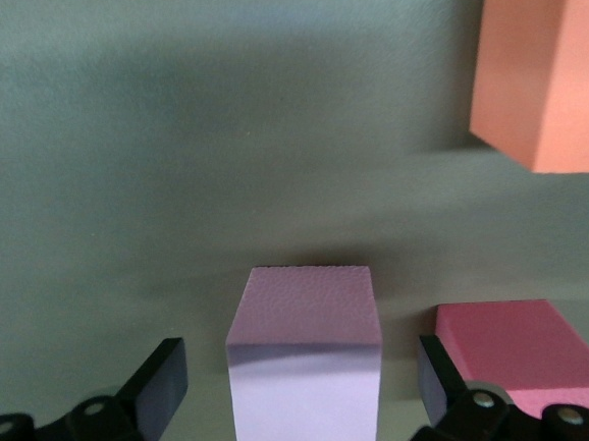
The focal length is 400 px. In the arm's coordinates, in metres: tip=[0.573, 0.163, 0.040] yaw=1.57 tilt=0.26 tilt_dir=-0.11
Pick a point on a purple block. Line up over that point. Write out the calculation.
Purple block: at (303, 350)
Going straight down, the gripper lands at: (302, 341)
Offset right in the image ≈ 0.002 m
Offset up in the image ≈ 0.012 m (as if seen from straight overhead; perspective puts the point's pixel below the landing spot)
Image right, in the arm's axes = (cos(yaw), sin(yaw)) = (cos(1.57), sin(1.57)) = (0.001, 1.000)
Image up, in the arm's axes = (-sin(yaw), cos(yaw)) = (-1.000, 0.001)
Move = offset right * image right + offset up * image up = 0.002 * (0.001, 1.000) + 0.012 * (-1.000, 0.001) = (-0.012, 0.002) m
Goal = tip + move = (0.573, 0.163) + (-0.012, 0.002) = (0.561, 0.165) m
Distance to move = sqrt((-0.012)^2 + 0.002^2) = 0.012 m
Lined up before moving (within 0.02 m)? 0.012 < 0.02, so yes
